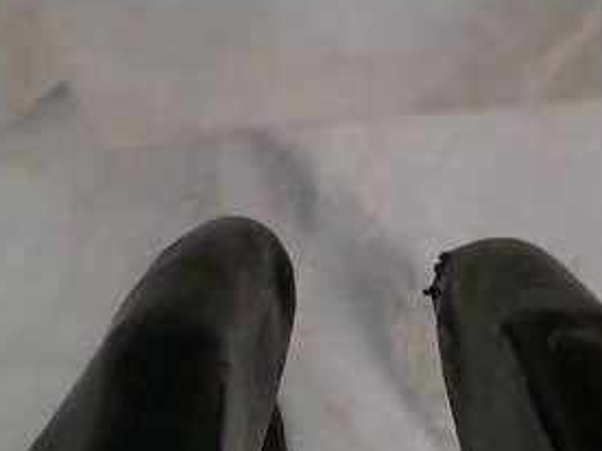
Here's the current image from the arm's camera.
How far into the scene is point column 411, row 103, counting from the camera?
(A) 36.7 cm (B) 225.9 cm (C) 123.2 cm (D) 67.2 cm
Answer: (D)
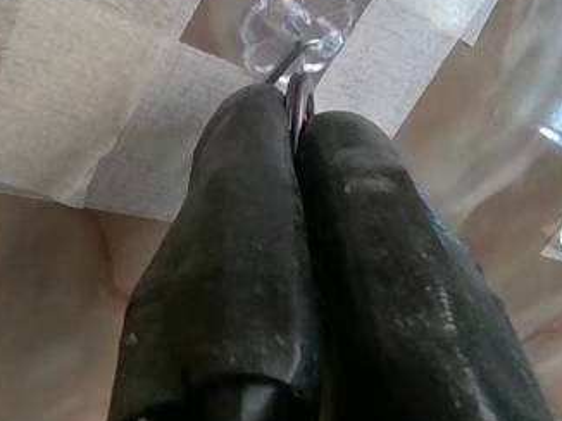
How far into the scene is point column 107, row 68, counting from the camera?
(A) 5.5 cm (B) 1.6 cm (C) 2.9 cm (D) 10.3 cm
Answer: (D)
